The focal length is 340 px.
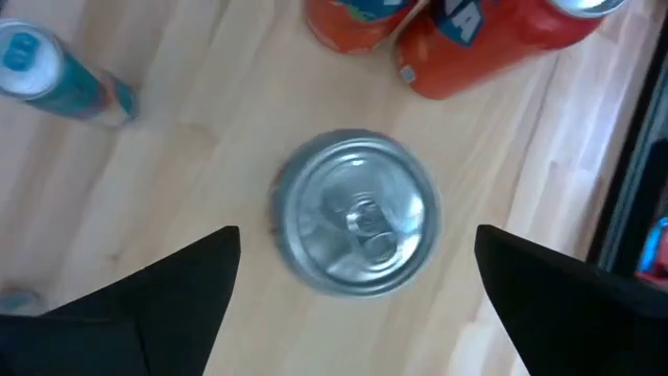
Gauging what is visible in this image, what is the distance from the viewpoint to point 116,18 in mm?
342

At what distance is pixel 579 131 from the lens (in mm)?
450

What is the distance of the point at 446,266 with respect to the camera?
25.5 centimetres

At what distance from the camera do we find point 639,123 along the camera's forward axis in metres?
0.453

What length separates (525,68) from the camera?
0.870 ft

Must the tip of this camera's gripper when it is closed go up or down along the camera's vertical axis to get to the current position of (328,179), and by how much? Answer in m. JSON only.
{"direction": "up", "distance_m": 0.023}

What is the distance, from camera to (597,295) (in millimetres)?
64

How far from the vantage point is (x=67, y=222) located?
1.095ft

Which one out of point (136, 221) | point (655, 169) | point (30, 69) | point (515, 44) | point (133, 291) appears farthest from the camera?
point (655, 169)

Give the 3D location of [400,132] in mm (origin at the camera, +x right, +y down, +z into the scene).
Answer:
(48, -39, 246)

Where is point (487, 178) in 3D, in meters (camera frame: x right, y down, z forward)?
(0.119, -0.006, 0.261)

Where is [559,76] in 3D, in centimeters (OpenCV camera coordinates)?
(30.0, -14.5, 44.4)

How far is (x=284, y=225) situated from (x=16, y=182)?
29.5cm

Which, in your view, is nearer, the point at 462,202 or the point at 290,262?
the point at 290,262

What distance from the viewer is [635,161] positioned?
447 mm

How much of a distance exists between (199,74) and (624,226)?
56.3 centimetres

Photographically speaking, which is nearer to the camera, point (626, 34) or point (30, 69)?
point (30, 69)

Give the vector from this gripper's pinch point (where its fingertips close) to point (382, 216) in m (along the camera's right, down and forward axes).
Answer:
(0.023, 0.002, 0.125)

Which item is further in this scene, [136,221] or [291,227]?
[136,221]

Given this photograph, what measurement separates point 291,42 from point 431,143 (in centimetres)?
12.3

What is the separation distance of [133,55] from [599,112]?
1.904 feet

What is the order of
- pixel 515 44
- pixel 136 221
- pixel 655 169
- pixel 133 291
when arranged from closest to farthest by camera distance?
pixel 133 291, pixel 515 44, pixel 136 221, pixel 655 169

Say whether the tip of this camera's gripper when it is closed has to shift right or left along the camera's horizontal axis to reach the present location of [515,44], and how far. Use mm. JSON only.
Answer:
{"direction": "right", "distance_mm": 70}

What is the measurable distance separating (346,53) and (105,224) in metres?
0.294

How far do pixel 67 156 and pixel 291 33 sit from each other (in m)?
0.269

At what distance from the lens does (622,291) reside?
0.209 ft

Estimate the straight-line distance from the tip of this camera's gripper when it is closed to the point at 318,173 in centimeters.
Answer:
12.2
